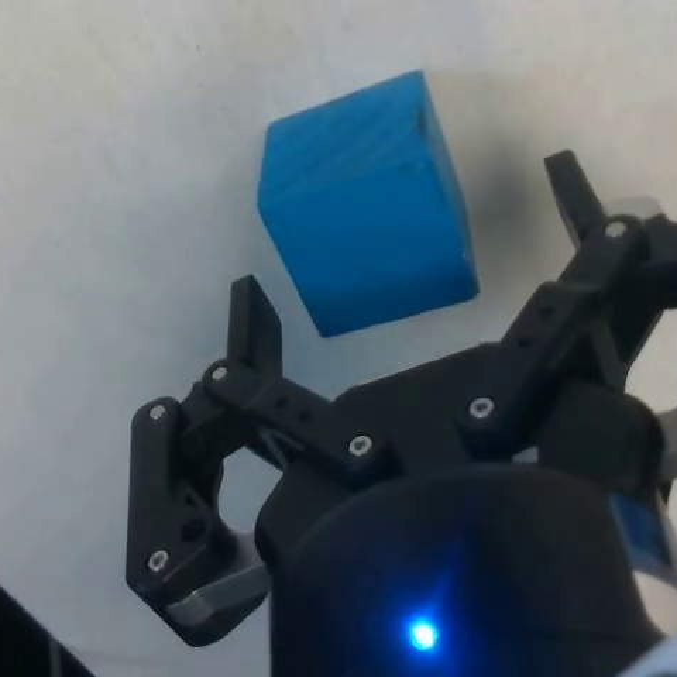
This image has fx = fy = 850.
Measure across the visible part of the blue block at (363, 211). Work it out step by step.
Actual span: about 6.6 cm
Opposite edges: (327, 103), (399, 317)
Span in pixels = sqrt((399 - 327)^2 + (317 - 103)^2) = 226 px
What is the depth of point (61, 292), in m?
0.317
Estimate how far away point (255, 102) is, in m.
0.260
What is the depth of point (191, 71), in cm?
25.6
